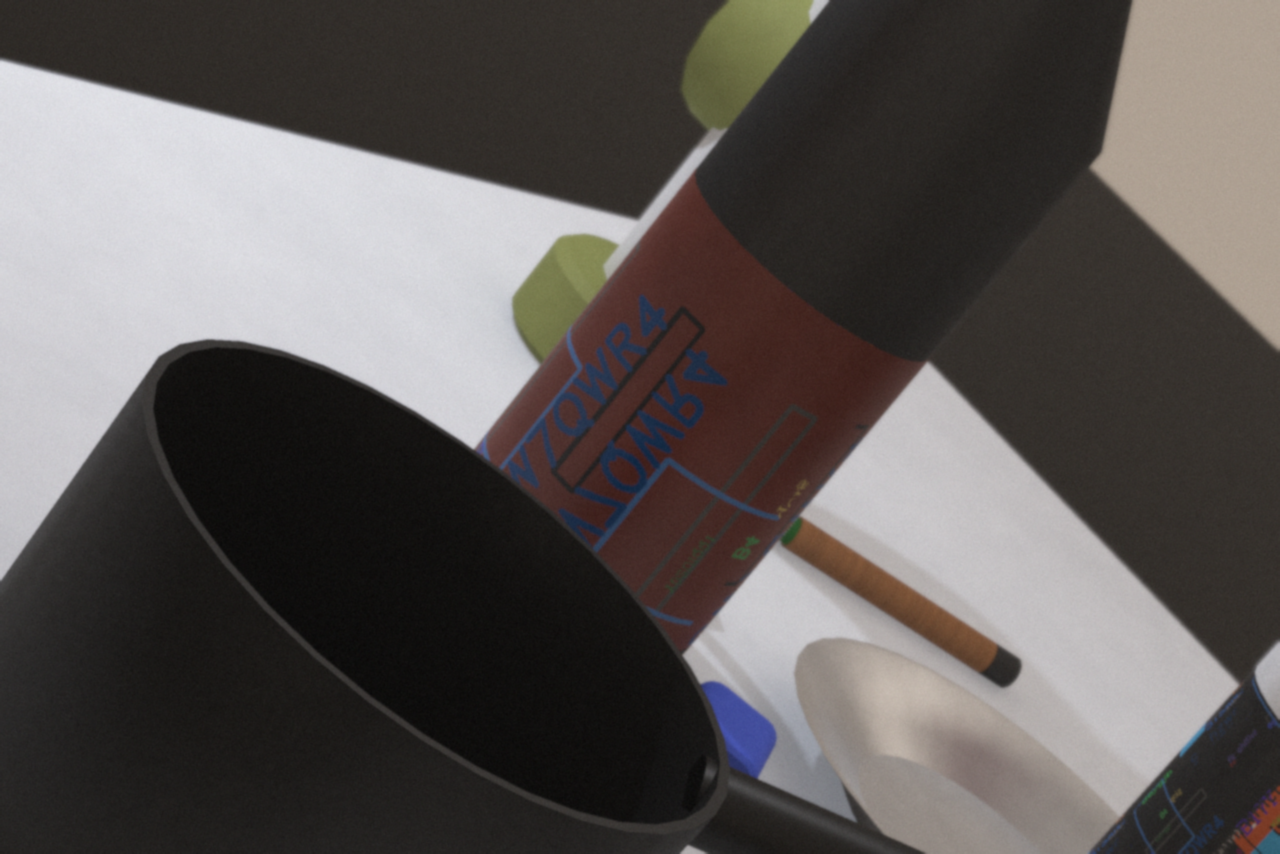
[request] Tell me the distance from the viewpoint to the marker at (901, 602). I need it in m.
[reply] That's 1.4 m.
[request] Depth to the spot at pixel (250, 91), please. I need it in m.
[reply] Looks like 3.5 m.
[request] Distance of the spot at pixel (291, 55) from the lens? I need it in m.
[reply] 3.7 m, roughly.
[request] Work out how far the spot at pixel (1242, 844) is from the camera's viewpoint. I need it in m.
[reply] About 1.0 m from the camera.
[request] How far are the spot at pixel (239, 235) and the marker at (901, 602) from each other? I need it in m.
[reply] roughly 0.3 m
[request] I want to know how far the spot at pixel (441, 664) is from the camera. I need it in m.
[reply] Somewhere near 0.9 m.
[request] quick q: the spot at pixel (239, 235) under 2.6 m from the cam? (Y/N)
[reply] Y
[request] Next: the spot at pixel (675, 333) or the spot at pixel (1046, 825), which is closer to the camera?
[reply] The spot at pixel (675, 333) is in front.
